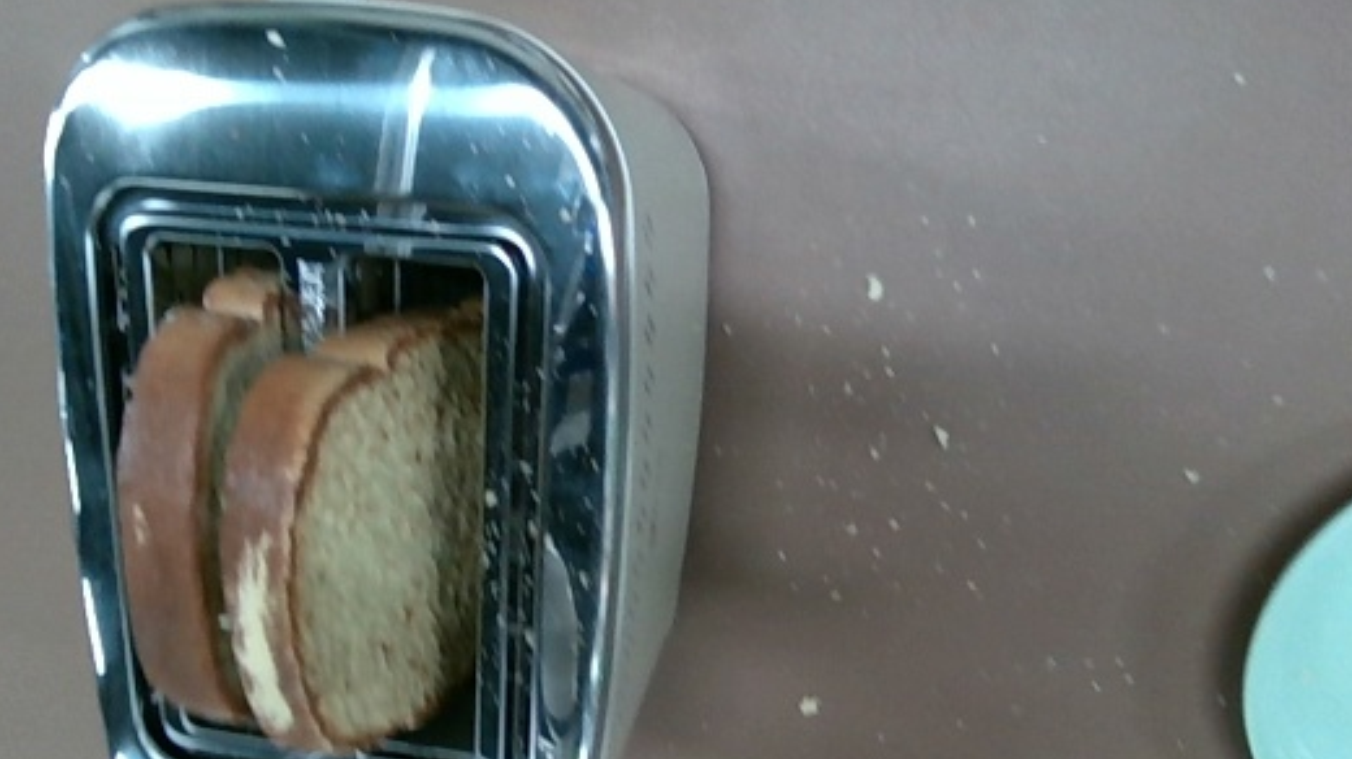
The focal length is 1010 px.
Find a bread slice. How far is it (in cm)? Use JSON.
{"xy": [352, 523], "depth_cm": 23.3}
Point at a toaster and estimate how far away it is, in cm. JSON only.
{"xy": [386, 154], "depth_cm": 22.8}
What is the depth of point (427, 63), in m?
0.222
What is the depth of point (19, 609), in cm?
51.1
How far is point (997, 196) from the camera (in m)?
0.378
